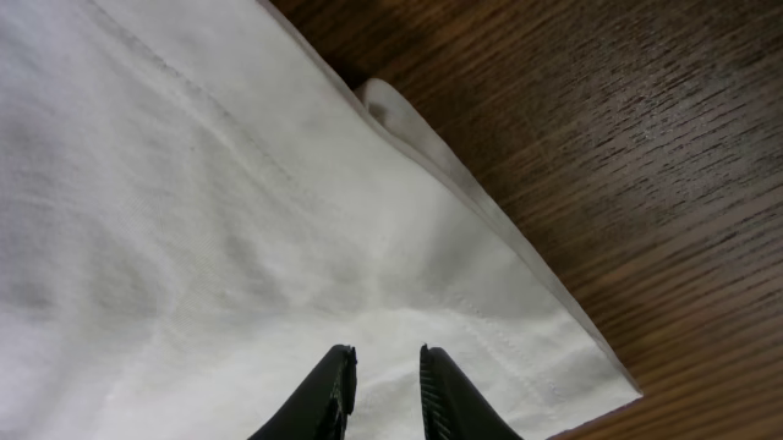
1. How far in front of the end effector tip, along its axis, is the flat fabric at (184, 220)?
22 mm
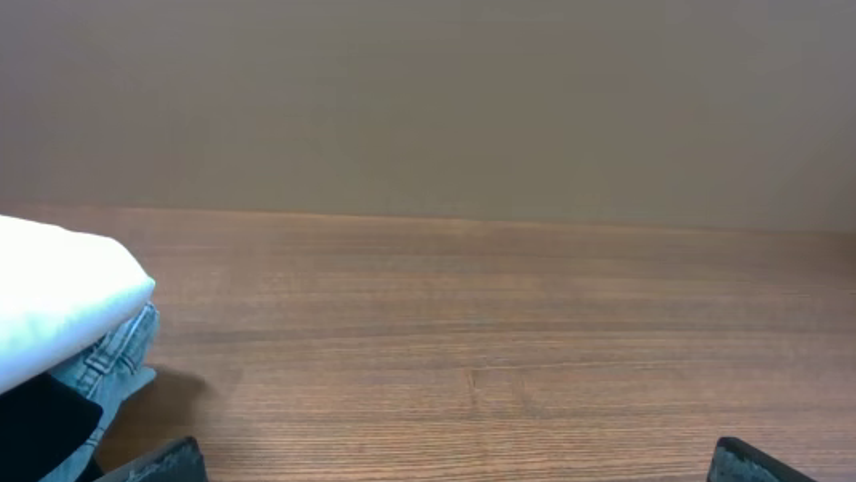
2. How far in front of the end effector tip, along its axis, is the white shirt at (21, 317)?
104 mm
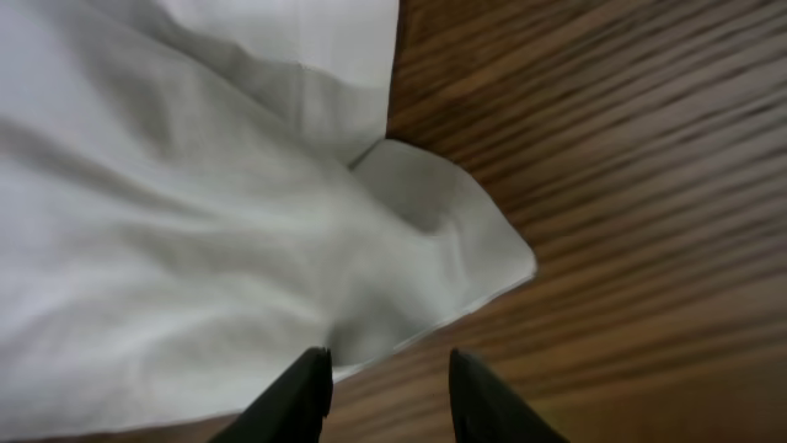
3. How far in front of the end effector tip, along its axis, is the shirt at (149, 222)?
43 mm
